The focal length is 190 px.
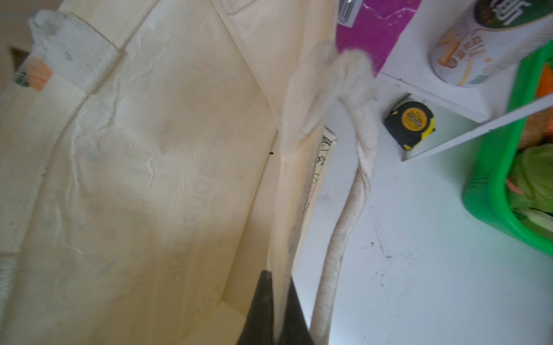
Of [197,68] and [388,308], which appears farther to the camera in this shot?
[388,308]

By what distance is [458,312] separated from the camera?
31.5cm

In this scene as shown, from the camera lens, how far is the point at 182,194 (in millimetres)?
225

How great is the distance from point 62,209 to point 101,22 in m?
0.119

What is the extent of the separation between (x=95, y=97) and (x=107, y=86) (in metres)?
0.010

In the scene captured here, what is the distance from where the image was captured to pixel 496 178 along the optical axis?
267 mm

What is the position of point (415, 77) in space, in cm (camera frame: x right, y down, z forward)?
(15.9, -10.1, 21.9)

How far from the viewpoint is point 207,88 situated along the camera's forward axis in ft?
0.635

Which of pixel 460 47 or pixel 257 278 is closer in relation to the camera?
pixel 460 47

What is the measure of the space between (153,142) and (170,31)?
87mm

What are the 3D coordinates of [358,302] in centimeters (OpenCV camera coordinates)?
(13.9, 20.5, 32.4)

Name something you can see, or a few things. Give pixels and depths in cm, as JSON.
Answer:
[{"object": "tape measure", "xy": [410, 122], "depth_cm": 34.5}]

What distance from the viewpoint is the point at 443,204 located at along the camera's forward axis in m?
0.348

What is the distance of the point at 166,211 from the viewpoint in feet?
0.704

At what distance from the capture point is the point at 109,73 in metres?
0.126

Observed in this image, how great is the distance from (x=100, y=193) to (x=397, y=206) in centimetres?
41.5

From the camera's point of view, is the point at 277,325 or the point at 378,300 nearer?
the point at 277,325

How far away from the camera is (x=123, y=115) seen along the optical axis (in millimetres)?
145
